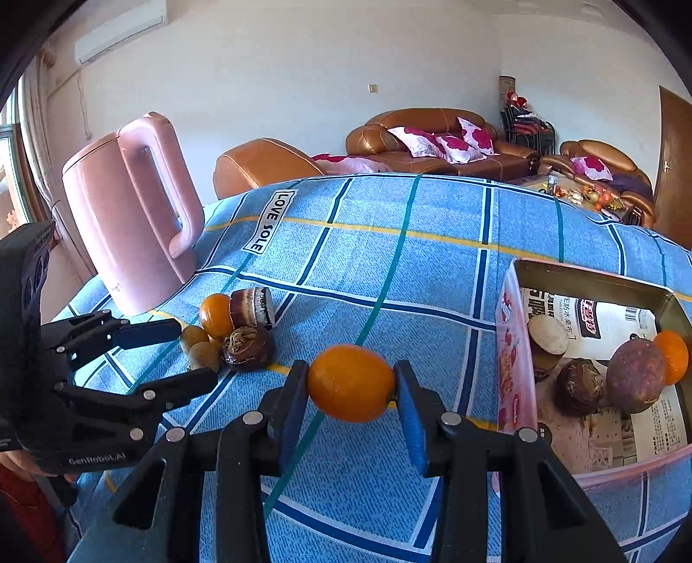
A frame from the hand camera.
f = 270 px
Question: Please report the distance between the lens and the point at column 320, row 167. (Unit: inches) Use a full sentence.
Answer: Seen from the camera, the point at column 320, row 167 lies at a depth of 38.0 inches.

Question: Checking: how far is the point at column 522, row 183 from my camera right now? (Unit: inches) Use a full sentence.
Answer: Relative to the camera, the point at column 522, row 183 sits at a depth of 53.0 inches.

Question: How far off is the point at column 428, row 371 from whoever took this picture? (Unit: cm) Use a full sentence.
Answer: The depth of the point at column 428, row 371 is 16.0 centimeters.

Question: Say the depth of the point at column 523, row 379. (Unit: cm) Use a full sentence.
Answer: The estimated depth of the point at column 523, row 379 from the camera is 10.2 centimeters.

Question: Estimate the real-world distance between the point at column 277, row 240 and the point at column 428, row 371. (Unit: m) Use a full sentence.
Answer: The point at column 277, row 240 and the point at column 428, row 371 sit about 0.206 meters from each other.

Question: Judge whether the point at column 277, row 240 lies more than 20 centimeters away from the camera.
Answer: Yes.

